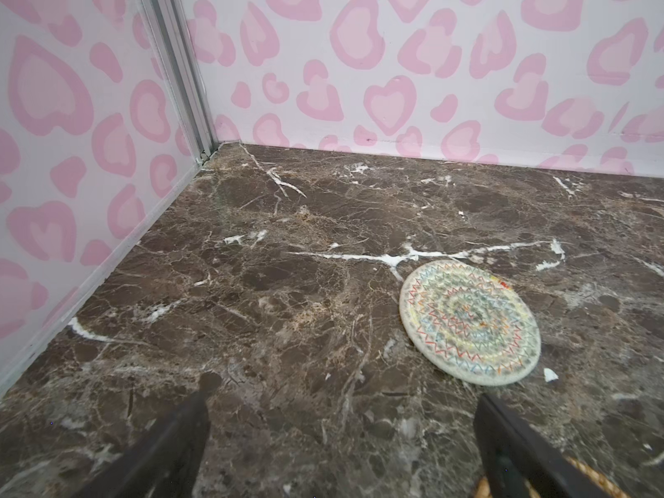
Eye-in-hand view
Query: Which of pixel (176, 109) and pixel (8, 68) is at the greater distance from the camera?
Result: pixel (176, 109)
Query: I'd like to know the distance between pixel (176, 109) and pixel (487, 195). (in inches)
Result: 17.6 inches
Query: Report the depth value at pixel (303, 288). (in inches)
Result: 9.8 inches
Query: Pick the farther one: pixel (487, 195) or pixel (536, 483).
Result: pixel (487, 195)
Query: Which lies at the greater depth: pixel (449, 449) or pixel (511, 171)?
Result: pixel (511, 171)
